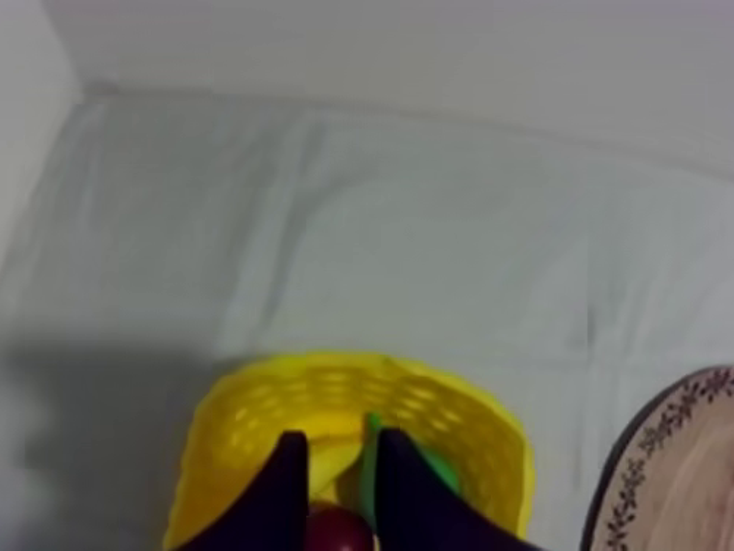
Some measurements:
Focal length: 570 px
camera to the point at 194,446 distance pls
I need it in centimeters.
29.9 cm.

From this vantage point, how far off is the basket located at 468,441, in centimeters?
35.7 cm.

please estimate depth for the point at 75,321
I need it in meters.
0.437 m.

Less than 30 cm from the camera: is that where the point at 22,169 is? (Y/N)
N.

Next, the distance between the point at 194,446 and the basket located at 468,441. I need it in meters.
0.174 m.

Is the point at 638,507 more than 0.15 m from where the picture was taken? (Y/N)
Y.

